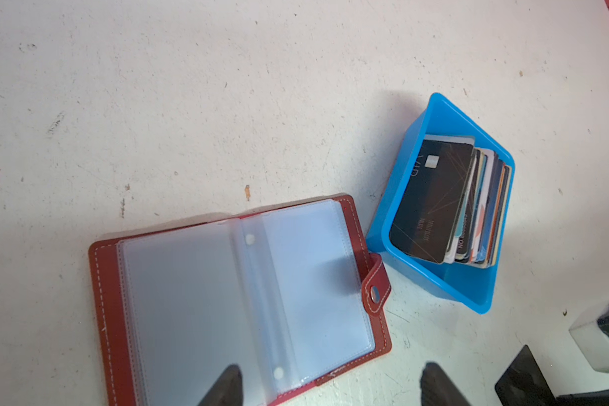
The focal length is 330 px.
For moving the small blue tray at (385, 221) to the red-brown card holder at (306, 283), state the direction in the image: up or down. down
In which horizontal direction in the image should the gripper be moved to line up with the small blue tray at (385, 221)? right
Is the claw left of the red-brown card holder at (306, 283)? No.
